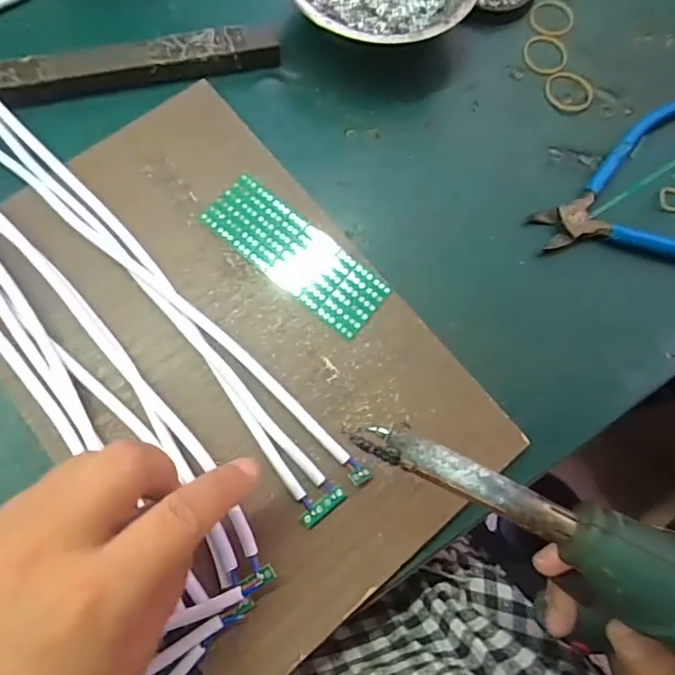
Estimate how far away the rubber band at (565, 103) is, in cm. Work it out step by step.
Edge pixels: (544, 92), (594, 92)
True size ≈ 3.4 cm
Apparent size = 594 - 544 = 50 px
Focal length ≈ 500 px
Distance = focal length · true size / apparent size = 500 · 3.4 / 50 = 34.0 cm
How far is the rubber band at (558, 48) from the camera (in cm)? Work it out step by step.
Edge pixels: (522, 55), (567, 55)
True size ≈ 3.1 cm
Apparent size = 567 - 522 = 45 px
Distance = focal length · true size / apparent size = 500 · 3.1 / 45 = 34.4 cm
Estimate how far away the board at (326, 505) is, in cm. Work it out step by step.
Edge pixels: (301, 524), (342, 489)
True size ≈ 2.8 cm
Apparent size = √((342 - 301)² + (524 - 489)²) = 54 px
Distance = focal length · true size / apparent size = 500 · 2.8 / 54 = 25.9 cm
